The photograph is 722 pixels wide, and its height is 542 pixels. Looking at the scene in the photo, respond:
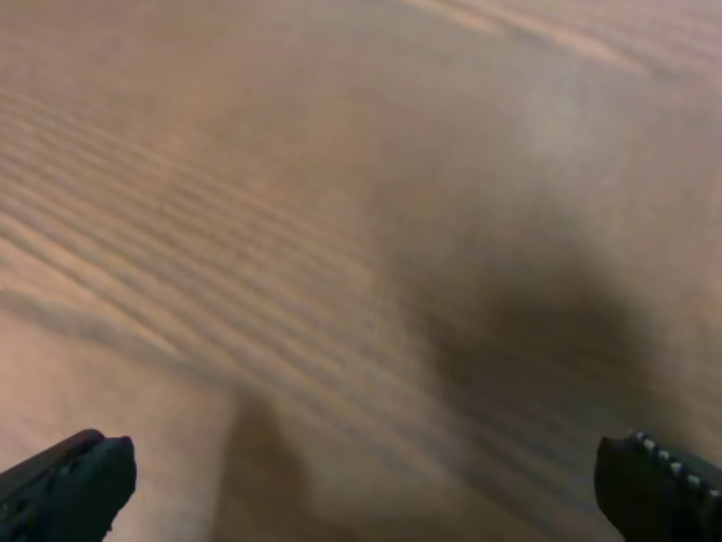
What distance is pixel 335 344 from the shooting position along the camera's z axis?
6.29 inches

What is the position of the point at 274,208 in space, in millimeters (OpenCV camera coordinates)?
(-31, -22, 186)

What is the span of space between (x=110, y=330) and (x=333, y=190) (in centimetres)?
8.8

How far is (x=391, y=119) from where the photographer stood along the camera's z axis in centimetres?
20.5

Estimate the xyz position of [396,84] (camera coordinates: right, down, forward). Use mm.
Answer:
(14, -76, 215)

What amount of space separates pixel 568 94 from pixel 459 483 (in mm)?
155

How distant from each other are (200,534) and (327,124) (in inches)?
5.78

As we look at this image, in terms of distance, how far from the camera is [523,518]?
0.438 ft

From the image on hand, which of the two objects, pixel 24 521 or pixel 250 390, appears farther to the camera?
pixel 250 390

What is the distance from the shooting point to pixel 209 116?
211 millimetres

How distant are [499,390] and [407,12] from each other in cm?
17.7

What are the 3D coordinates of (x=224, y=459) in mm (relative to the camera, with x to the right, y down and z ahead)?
(-38, 53, 146)

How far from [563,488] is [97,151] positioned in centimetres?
20.0

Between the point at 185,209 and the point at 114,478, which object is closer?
the point at 114,478

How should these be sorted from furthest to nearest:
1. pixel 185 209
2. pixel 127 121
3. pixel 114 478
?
1. pixel 127 121
2. pixel 185 209
3. pixel 114 478

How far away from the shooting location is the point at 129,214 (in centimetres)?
18.8

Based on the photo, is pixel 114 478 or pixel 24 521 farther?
pixel 114 478

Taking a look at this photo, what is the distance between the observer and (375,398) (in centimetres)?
15.1

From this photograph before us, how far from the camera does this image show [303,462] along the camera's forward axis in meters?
0.144

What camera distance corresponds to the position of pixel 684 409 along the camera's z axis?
0.473 ft

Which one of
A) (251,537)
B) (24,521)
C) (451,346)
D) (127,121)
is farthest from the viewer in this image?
(127,121)

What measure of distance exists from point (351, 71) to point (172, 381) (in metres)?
0.143

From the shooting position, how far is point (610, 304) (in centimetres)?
16.1
